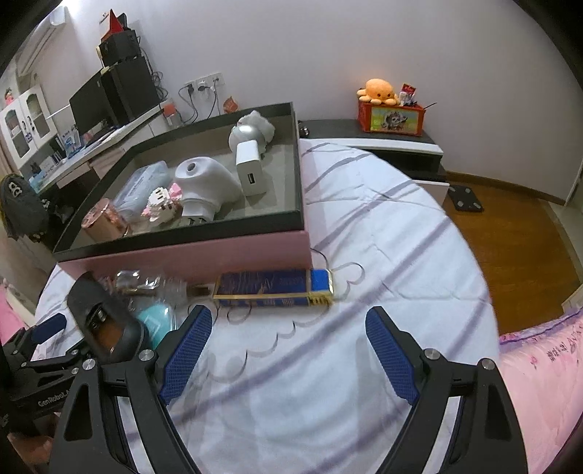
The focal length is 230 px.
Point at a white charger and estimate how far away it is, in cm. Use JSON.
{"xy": [247, 160], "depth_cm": 18.9}
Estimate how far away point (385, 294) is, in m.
0.136
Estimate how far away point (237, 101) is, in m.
1.062
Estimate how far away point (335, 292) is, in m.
0.144
